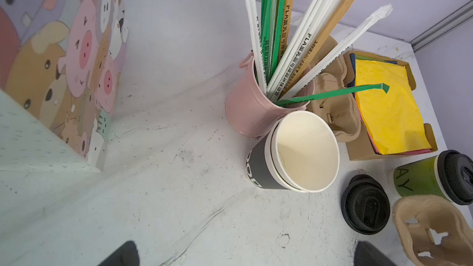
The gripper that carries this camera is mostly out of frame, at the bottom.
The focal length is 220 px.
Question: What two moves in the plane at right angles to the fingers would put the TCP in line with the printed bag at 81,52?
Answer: left 124 mm, up 65 mm

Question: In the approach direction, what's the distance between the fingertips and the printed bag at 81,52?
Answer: about 104 mm

